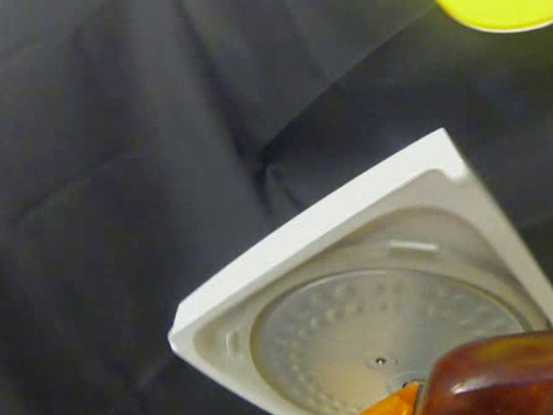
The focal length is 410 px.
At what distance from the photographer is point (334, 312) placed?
0.21 meters

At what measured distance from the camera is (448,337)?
195 mm

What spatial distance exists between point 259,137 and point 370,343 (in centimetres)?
62.1

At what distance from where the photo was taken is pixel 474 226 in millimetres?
155

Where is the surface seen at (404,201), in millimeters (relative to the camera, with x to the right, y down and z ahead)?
(52, -3, 160)

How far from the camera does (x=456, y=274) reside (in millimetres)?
173

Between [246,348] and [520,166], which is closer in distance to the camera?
[246,348]

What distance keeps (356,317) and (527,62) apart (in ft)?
1.35

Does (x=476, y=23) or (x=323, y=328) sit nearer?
(x=323, y=328)

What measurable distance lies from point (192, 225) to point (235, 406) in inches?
19.61

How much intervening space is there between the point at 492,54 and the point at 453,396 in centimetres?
50.2

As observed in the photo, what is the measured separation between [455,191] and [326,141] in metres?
0.54

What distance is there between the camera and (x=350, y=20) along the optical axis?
54.6 cm

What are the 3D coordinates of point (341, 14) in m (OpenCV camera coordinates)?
(0.071, -0.329, 0.551)

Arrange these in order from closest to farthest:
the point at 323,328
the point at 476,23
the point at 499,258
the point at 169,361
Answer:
the point at 499,258
the point at 323,328
the point at 476,23
the point at 169,361

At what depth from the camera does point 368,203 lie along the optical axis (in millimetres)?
168

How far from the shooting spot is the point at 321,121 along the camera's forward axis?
0.66 meters

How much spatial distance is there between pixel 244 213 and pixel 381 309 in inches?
27.27

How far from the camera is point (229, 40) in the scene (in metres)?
0.72

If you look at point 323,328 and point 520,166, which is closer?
point 323,328

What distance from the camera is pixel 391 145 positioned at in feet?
1.94

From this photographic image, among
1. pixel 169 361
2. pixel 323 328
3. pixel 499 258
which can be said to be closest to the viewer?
pixel 499 258

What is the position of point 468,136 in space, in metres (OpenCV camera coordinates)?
(0.256, -0.114, 0.501)
